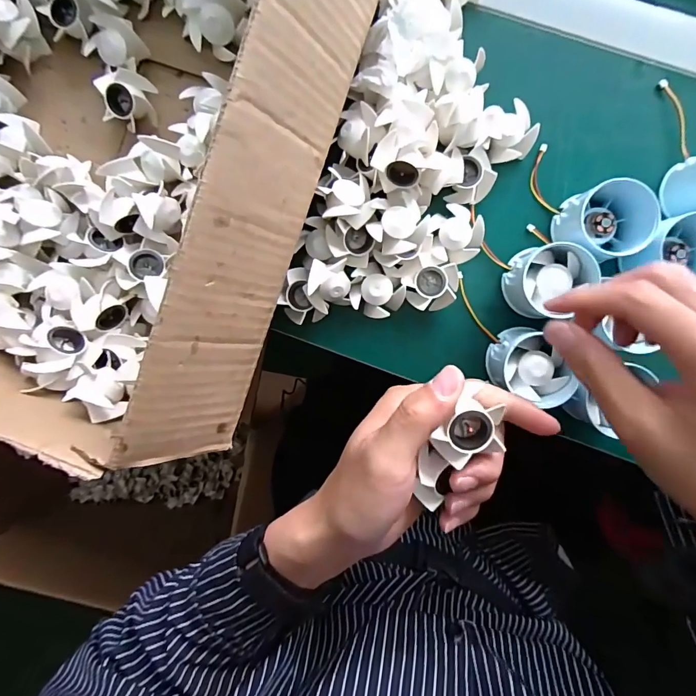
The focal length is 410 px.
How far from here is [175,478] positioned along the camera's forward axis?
113.8cm

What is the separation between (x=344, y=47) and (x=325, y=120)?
4.5 cm

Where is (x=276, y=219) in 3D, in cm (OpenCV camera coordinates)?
(-4.4, -8.2, 25.4)

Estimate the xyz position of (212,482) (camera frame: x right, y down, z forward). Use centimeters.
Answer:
(-35.9, 35.2, 117.1)

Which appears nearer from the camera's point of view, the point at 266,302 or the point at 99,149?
the point at 266,302

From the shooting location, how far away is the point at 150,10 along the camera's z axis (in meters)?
0.304

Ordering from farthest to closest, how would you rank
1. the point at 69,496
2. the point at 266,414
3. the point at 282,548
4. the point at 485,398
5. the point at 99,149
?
the point at 69,496 → the point at 266,414 → the point at 99,149 → the point at 282,548 → the point at 485,398

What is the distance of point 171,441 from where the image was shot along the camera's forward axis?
0.867 feet

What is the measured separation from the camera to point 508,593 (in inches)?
17.71

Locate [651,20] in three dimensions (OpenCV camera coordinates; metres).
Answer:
(0.238, -0.256, 0.279)

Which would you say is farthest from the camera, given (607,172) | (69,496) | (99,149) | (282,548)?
(69,496)

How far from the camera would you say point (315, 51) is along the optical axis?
22.6 cm

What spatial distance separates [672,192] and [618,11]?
0.150 meters

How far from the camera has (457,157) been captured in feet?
0.947

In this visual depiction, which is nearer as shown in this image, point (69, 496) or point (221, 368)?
point (221, 368)

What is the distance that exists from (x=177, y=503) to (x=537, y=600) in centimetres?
92.9

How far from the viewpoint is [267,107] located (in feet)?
0.717

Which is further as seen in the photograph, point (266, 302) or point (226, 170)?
point (266, 302)

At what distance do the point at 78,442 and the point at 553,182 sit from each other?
1.234 ft

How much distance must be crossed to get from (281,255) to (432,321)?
0.132 m

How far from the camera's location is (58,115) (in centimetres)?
34.2

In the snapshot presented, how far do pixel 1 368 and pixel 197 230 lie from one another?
8.57 inches

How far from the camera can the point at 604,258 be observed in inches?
10.21
